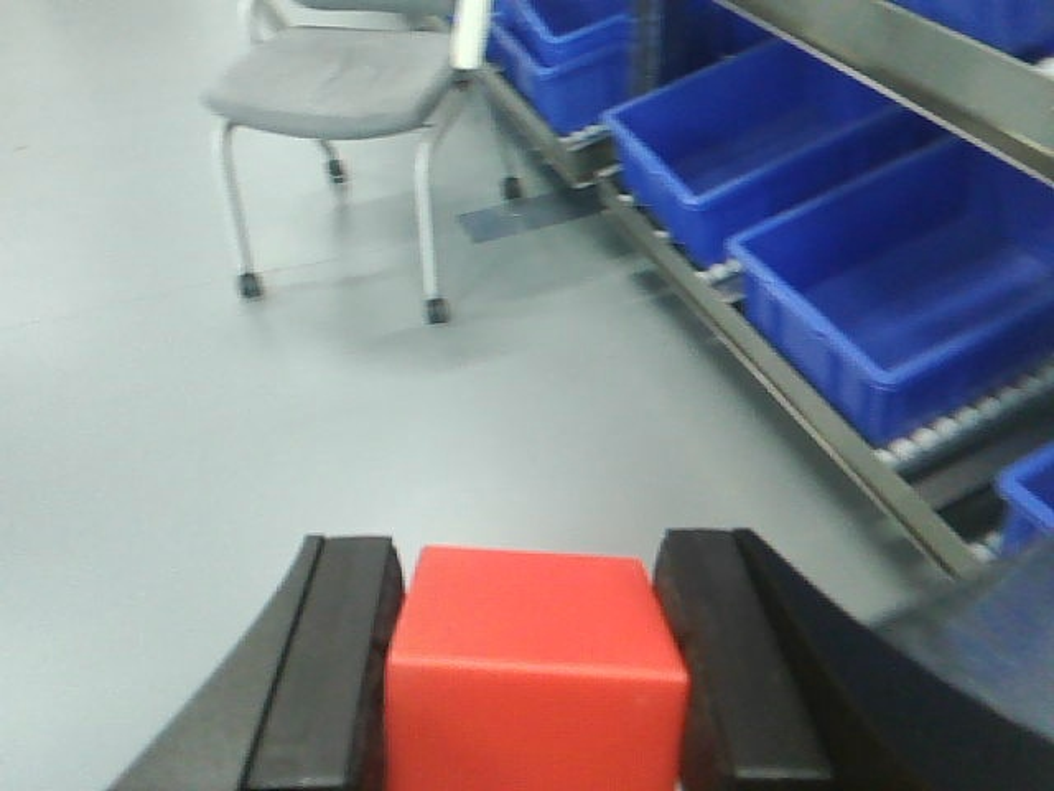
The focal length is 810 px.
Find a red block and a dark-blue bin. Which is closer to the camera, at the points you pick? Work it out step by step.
Red block: pixel (539, 676), depth ≈ 9.4 cm
Dark-blue bin: pixel (901, 287), depth ≈ 126.9 cm
Comparison: 9.4 < 126.9
Closer: red block
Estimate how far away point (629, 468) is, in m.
1.381
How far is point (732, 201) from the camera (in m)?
1.320
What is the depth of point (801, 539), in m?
1.257
